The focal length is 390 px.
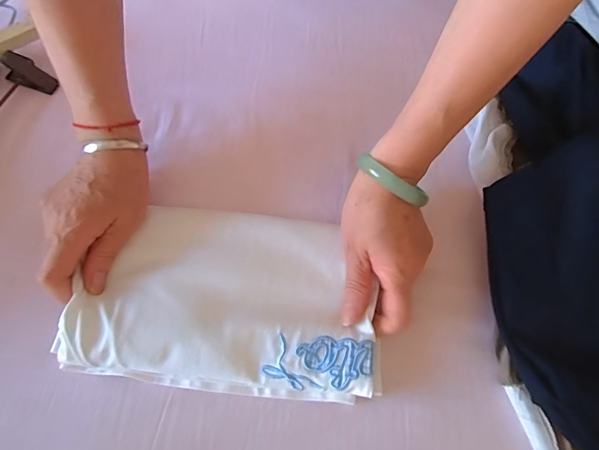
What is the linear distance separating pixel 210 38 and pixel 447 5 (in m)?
0.288

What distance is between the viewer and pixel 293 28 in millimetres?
456

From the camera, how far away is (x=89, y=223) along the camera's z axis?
293 mm

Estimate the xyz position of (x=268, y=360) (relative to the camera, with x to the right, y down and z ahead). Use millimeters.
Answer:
(-23, 101, 294)

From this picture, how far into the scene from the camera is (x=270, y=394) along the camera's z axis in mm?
304

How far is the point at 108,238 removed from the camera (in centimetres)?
30.6

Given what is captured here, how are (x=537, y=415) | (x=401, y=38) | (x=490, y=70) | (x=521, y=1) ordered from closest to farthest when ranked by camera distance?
(x=521, y=1) → (x=490, y=70) → (x=537, y=415) → (x=401, y=38)

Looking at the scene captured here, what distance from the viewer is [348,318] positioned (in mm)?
307

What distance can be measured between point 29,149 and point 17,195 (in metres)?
0.048

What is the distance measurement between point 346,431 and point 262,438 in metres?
0.064

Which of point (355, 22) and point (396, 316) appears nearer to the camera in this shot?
point (396, 316)

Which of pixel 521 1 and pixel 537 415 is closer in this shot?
pixel 521 1

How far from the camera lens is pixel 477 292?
34.2 centimetres

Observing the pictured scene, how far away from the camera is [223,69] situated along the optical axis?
0.432 meters

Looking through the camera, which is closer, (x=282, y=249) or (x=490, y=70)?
(x=490, y=70)

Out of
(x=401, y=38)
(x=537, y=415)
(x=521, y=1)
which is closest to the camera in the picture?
(x=521, y=1)

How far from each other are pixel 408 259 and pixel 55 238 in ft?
0.852

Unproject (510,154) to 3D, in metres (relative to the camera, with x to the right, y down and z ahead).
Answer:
(0.209, -0.070, 0.390)

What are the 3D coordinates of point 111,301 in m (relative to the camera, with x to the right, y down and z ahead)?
(-0.143, 0.058, 0.299)

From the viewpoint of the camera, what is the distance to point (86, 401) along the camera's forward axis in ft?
0.978

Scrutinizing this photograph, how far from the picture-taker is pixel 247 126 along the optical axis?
0.403 meters

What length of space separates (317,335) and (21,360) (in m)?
0.232

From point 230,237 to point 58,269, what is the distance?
126mm
